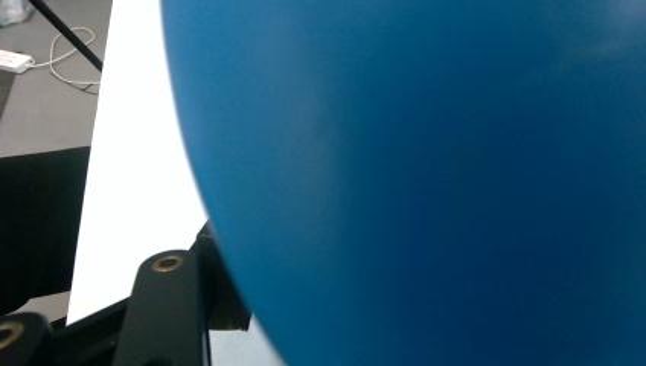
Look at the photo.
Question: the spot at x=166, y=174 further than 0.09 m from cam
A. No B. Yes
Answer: B

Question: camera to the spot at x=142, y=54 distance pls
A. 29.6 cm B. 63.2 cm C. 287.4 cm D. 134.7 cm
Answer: A

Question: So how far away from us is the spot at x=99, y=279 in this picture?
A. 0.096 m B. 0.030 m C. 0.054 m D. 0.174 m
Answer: D

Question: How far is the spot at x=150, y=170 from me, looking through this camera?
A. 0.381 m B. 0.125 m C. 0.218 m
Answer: C

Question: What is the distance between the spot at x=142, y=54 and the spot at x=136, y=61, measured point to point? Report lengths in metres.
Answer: 0.012 m.

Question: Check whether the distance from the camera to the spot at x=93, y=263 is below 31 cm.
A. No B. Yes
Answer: B

